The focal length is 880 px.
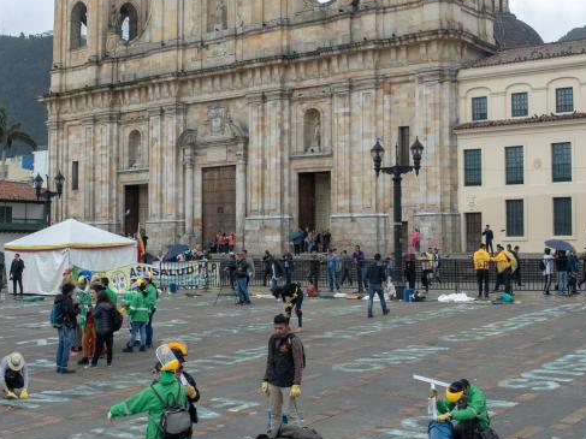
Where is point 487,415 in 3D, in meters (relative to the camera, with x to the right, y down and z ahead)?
(2.24, 2.26, 10.45)

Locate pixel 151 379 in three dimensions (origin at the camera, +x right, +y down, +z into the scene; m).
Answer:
(-2.34, 2.63, 14.55)

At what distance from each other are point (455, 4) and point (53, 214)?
2811cm

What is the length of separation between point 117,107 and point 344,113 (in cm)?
1616

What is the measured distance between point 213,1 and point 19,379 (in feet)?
127

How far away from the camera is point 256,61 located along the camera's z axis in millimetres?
45479

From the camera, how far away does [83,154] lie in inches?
2117

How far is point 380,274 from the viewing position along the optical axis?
79.0 feet

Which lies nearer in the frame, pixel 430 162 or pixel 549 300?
pixel 549 300

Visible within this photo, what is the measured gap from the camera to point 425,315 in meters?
23.7

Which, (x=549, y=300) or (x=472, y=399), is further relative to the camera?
(x=549, y=300)

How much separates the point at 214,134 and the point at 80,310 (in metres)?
31.4

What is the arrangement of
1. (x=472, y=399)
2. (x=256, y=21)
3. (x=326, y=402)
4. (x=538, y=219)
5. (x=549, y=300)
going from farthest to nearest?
(x=256, y=21) → (x=538, y=219) → (x=549, y=300) → (x=326, y=402) → (x=472, y=399)

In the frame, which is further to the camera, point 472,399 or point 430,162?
point 430,162

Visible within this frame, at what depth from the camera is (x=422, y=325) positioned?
846 inches

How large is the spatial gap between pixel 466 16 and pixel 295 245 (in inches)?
538

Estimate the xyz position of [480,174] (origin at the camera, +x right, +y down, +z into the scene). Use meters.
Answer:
(8.30, -1.99, 39.76)

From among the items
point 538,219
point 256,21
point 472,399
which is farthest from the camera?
point 256,21

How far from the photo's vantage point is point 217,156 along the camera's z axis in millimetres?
47352

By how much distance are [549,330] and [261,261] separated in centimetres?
2313

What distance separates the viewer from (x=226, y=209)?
47318 mm

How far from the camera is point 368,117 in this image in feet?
139

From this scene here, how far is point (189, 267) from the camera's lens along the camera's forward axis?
35.2 meters
